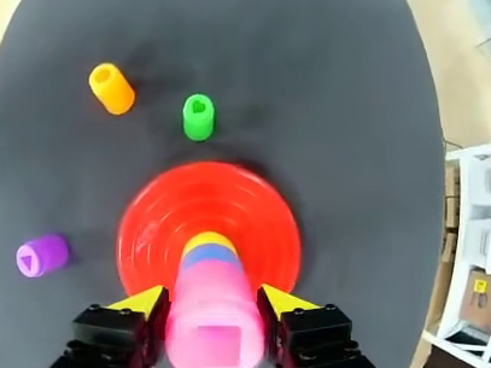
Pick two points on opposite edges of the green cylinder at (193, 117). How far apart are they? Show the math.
Real span ≈ 2.5 cm
Opposite edges: (182, 117), (214, 117)
Apparent span = 214 − 182 = 32 px
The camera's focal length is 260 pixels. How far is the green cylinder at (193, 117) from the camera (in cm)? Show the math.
Depth = focal length × real span ÷ apparent span = 260 × 2.5 ÷ 32 = 20.3 cm
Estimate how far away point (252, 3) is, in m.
0.251
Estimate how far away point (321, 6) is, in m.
0.259
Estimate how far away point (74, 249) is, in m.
0.231
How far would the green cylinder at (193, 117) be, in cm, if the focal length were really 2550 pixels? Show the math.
Depth = focal length × real span ÷ apparent span = 2550 × 2.5 ÷ 32 = 199.2 cm
